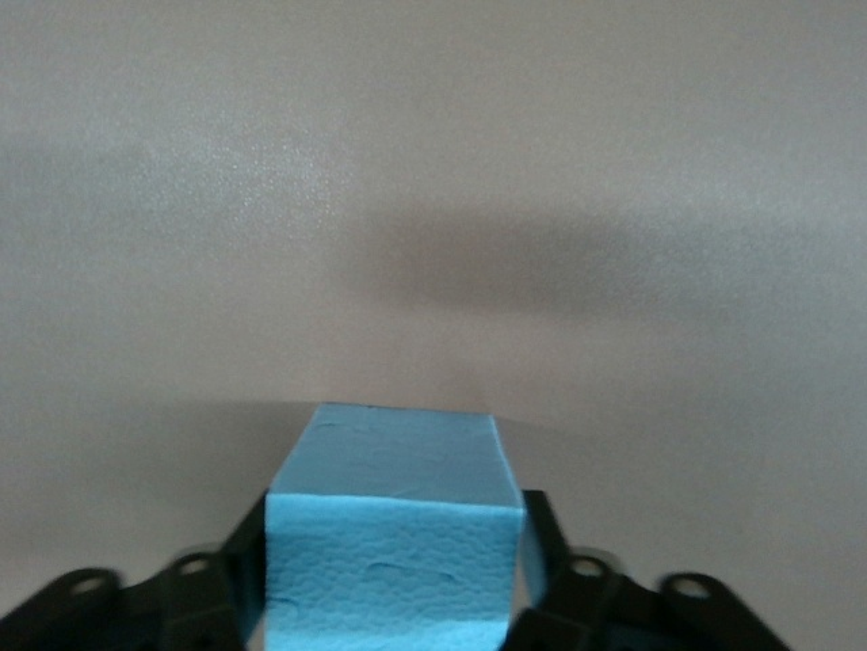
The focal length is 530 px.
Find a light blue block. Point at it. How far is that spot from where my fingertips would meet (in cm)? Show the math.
Where the fingertips would meet: at (404, 530), depth ≈ 16.4 cm
Light blue block: at (396, 505), depth ≈ 12.3 cm
Ahead = object depth - fingertip depth = 12.3 - 16.4 = -4.1 cm
Right of the fingertips ≈ 0.1 cm
Down from the fingertips ≈ -2.2 cm
Total distance = √(ahead² + right² + down²) = √((-4.1)² + 0.1² + (-2.2)²) = 4.7 cm
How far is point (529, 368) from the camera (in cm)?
17.7
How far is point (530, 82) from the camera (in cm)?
15.8
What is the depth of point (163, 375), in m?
0.17
